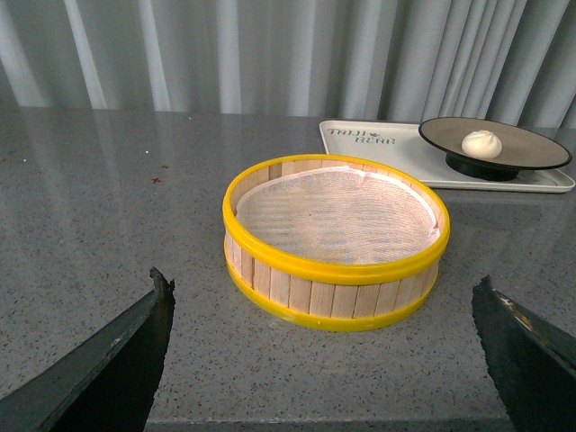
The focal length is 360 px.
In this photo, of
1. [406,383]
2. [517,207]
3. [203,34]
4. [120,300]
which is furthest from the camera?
[203,34]

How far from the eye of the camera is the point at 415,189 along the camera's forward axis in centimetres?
39.3

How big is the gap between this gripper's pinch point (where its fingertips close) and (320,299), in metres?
0.182

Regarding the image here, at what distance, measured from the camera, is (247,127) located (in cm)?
74.0

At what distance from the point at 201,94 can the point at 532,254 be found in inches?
27.02

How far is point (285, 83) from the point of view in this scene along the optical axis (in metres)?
0.773

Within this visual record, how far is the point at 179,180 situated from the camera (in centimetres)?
51.4

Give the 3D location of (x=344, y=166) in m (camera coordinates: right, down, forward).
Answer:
(0.070, -0.069, 0.442)

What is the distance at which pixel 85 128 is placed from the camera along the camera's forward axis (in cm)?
69.2

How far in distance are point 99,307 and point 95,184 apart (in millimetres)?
251

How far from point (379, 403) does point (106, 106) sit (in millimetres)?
790

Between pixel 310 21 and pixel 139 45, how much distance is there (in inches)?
13.67

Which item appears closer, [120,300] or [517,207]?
[120,300]

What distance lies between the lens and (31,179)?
0.500 metres

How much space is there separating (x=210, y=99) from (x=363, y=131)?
1.124 feet

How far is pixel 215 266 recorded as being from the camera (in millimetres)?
356

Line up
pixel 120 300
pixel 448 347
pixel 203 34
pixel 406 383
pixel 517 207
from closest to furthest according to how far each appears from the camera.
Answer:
pixel 406 383
pixel 448 347
pixel 120 300
pixel 517 207
pixel 203 34

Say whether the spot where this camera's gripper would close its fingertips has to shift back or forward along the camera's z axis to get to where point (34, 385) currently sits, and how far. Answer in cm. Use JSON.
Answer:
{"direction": "back", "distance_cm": 3.9}

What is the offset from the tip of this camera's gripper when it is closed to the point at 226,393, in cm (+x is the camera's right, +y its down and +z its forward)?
(-5.1, 9.6, 14.2)

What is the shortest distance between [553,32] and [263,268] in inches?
30.90

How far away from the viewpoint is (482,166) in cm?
53.1

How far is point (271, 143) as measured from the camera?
2.194 ft

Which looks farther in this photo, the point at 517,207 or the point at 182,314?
the point at 517,207

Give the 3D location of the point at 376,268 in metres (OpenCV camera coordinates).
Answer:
(0.066, 0.035, 0.266)

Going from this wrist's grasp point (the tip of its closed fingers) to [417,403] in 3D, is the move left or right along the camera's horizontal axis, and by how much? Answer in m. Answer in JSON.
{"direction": "right", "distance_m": 0.080}

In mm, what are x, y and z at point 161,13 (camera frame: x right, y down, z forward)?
(-238, -394, 672)

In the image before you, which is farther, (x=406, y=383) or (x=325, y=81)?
(x=325, y=81)
